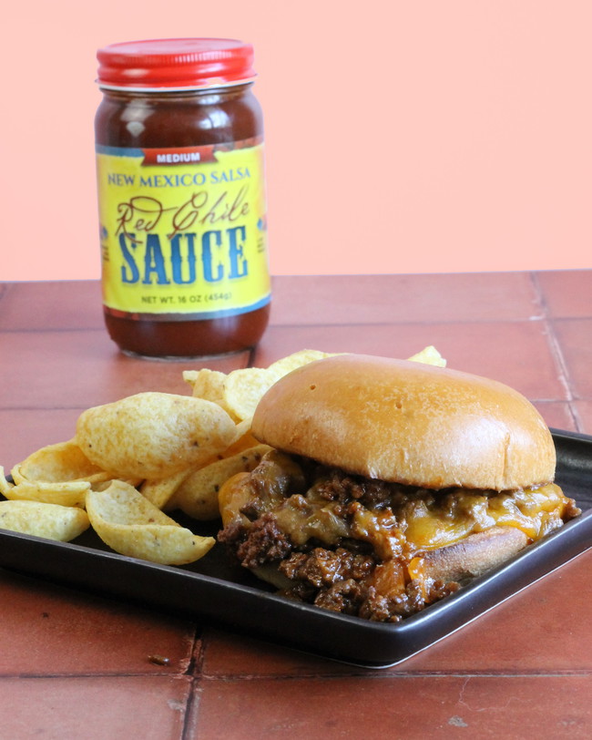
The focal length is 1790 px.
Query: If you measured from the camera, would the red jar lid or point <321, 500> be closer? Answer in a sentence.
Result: Between the red jar lid and point <321, 500>, the lens is nearest to point <321, 500>.
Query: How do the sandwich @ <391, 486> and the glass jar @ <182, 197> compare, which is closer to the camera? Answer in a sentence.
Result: Weighing the sandwich @ <391, 486> against the glass jar @ <182, 197> for camera distance, the nearer is the sandwich.
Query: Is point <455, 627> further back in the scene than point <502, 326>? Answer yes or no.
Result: No.
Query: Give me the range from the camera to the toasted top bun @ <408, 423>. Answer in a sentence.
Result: Looking through the camera, the toasted top bun @ <408, 423> is about 58.1 cm away.
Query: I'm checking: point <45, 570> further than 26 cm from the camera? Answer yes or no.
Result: Yes.
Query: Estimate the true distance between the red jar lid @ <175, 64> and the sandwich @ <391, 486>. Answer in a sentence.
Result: The Euclidean distance from the red jar lid @ <175, 64> to the sandwich @ <391, 486> measures 26.2 cm.
